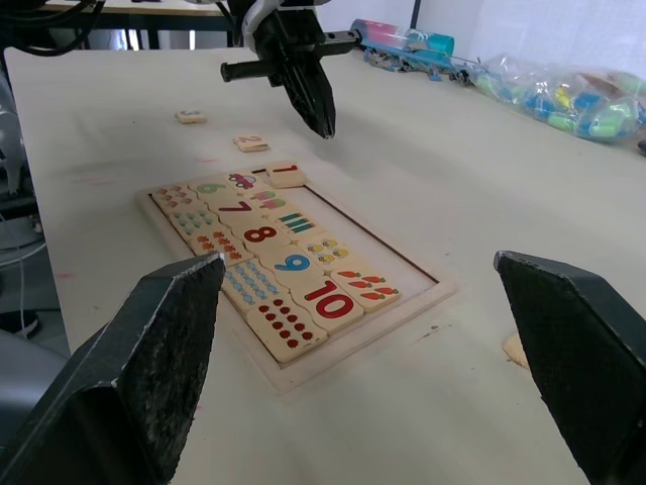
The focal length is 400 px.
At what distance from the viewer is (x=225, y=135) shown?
0.417 meters

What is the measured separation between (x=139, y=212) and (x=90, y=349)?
24.5 cm

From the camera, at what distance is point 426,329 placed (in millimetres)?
216

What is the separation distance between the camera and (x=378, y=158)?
0.405 meters

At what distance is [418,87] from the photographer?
0.685m

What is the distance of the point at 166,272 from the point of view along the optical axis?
8.1cm

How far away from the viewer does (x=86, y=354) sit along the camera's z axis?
2.37 inches

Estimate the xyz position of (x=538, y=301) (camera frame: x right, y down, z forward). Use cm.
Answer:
(4.6, 1.4, 8.3)

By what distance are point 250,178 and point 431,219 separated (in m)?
0.154

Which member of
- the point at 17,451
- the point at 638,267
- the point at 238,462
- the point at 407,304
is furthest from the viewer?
the point at 638,267

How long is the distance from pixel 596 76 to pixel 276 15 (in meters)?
0.491

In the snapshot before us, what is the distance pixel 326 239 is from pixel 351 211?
51 millimetres

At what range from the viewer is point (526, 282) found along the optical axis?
0.291 feet

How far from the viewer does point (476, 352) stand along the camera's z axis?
0.207 metres

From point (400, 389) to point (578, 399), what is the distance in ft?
0.399

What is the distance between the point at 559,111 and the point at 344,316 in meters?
0.528

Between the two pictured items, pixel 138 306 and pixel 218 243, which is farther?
pixel 218 243

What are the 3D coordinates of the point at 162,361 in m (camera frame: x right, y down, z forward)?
(-0.027, 0.021, 0.067)

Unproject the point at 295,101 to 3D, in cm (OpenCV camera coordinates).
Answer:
(-2.6, -13.2, 38.2)

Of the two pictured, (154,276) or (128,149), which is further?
(128,149)

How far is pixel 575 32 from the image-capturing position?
76.1cm

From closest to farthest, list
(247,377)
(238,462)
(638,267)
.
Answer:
(238,462) < (247,377) < (638,267)

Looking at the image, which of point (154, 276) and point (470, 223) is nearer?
point (154, 276)
